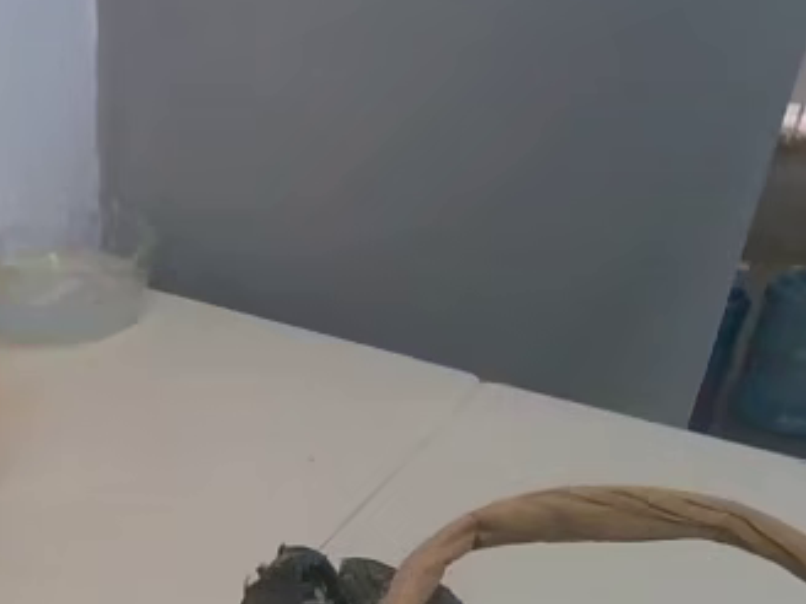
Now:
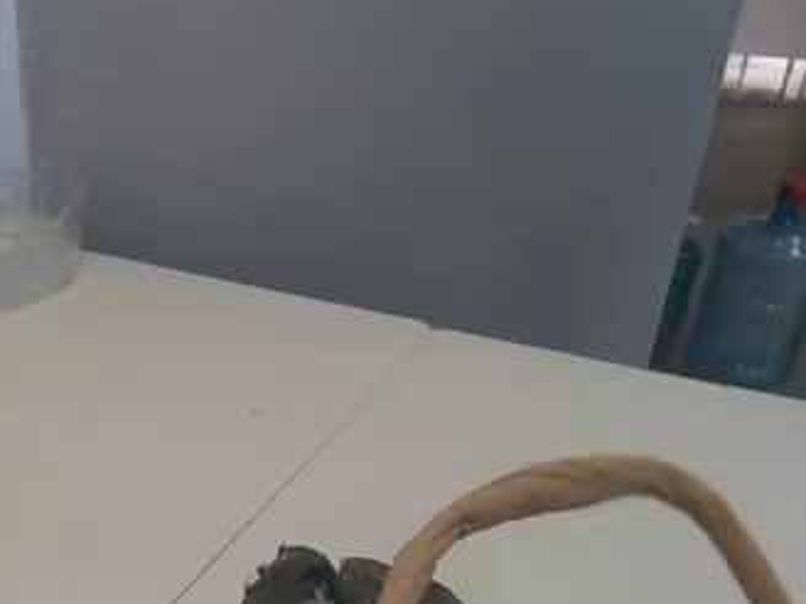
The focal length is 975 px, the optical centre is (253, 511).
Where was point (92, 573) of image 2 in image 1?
[158, 603]
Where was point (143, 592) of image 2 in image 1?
out of view
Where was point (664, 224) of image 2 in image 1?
[715, 283]
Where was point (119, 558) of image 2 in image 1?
[183, 590]
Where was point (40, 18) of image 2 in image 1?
[117, 68]
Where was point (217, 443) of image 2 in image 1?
[276, 482]
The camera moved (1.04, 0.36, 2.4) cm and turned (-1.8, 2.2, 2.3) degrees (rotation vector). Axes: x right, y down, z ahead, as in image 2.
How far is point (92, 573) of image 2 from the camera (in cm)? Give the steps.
Match in image 1: (158, 603)
Lens distortion: small
Without the rotation = (158, 603) rotated by (1.8, -2.2, -2.3) degrees = (124, 577)
Shift in x = 124 − 92 = 32 px
Pixels from centre = 124 − 253 = -129 px
Depth = (focal length × move right − pixels from centre × move ahead) / shift = (975 × 1.04 − (-129) × 2.4) / 32 = (1014 − (-309.6)) / 32 = 1323.6 / 32 = 41.4 cm
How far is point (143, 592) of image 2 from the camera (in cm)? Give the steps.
Match in image 1: out of view, so can't triangulate
Estimated depth ≈ 40.0 cm
